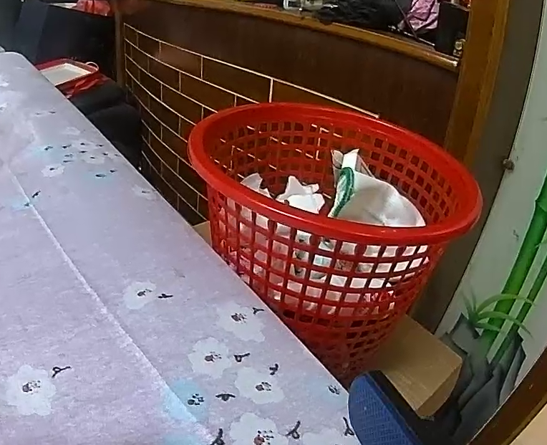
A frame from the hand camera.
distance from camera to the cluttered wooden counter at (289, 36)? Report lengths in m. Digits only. 0.663
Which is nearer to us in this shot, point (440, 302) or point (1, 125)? point (1, 125)
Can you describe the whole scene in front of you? A red basket with crumpled white material inside stands between a table with a pale lilac floral covering and a dark wooden counter with a brick-patterned front. Various items sit on top of the counter, and a cardboard box is on the floor nearby. To the right is a pale panel decorated with green bamboo and grey rocks.
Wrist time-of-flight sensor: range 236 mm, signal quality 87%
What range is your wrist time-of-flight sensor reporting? My wrist time-of-flight sensor is reporting a range of 236 mm.
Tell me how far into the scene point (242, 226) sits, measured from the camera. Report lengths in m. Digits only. 0.264
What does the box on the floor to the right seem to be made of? Brown cardboard
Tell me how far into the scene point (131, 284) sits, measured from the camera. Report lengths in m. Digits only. 0.218
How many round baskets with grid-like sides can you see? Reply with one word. One
